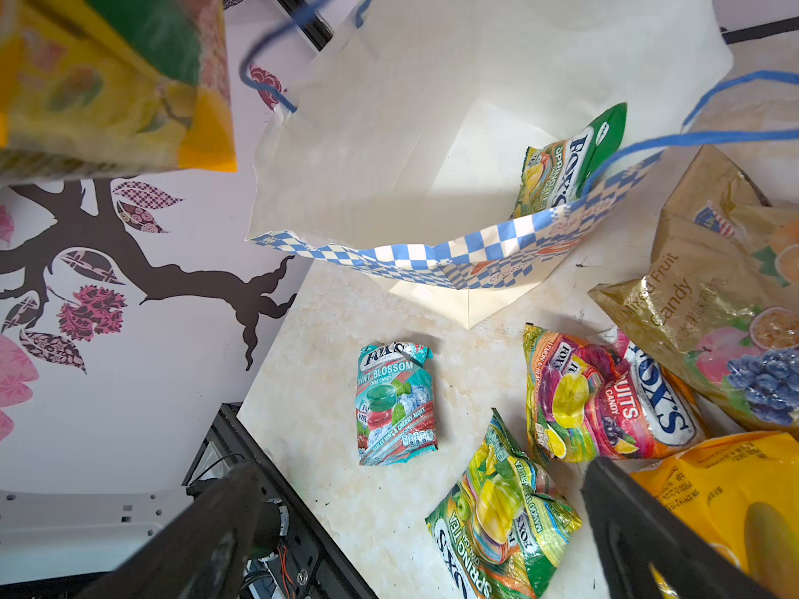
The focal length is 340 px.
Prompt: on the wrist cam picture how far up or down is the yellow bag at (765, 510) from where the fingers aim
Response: down 10.9 cm

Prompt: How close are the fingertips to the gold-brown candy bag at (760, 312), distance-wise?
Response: roughly 26.3 cm

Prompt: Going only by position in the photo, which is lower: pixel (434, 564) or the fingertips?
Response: pixel (434, 564)

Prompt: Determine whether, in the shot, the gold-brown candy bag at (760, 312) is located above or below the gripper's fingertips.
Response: above

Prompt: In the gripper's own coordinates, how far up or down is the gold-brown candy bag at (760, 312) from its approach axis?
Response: down 2.8 cm

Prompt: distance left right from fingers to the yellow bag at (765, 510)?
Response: right 20.1 cm

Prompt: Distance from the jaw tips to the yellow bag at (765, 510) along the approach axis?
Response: roughly 5.6 cm

